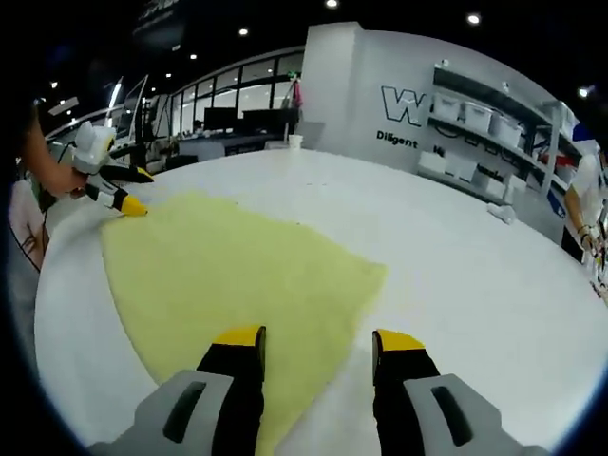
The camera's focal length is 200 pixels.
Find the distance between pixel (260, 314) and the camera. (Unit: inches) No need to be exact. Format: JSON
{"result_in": 5}
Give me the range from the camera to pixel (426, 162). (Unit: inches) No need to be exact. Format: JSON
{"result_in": 64}
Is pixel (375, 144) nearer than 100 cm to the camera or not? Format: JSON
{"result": false}
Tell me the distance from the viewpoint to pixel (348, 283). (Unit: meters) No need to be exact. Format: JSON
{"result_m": 0.18}
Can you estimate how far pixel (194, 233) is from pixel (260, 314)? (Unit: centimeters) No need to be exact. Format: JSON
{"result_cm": 15}
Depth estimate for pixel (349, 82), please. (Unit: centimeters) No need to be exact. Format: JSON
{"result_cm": 189}
